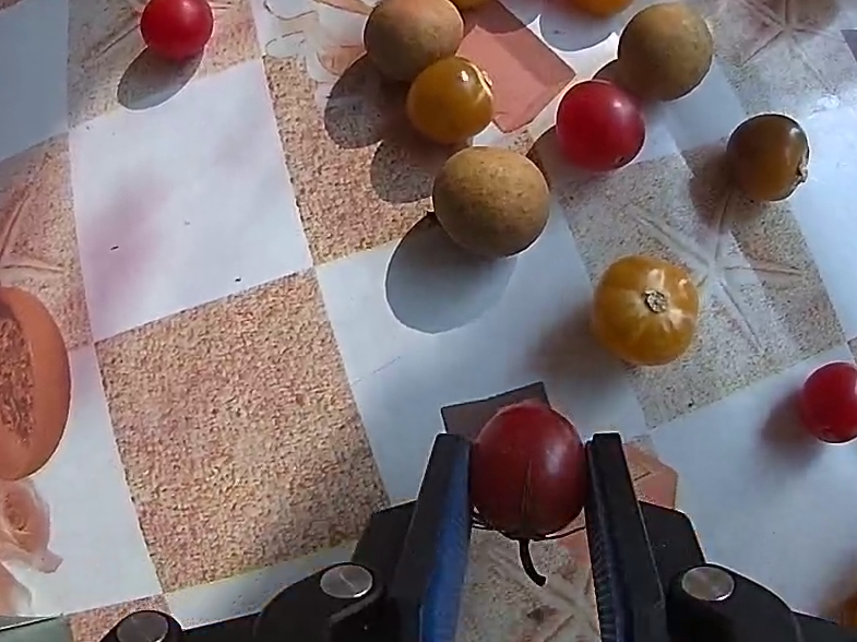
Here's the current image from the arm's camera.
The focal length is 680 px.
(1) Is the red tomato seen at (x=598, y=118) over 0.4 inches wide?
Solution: yep
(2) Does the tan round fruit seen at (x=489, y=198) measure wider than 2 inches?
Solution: nope
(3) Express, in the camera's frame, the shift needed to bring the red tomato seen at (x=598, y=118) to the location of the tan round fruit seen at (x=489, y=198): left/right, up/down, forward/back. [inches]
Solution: left by 1.0 inches, down by 0.8 inches and back by 0.5 inches
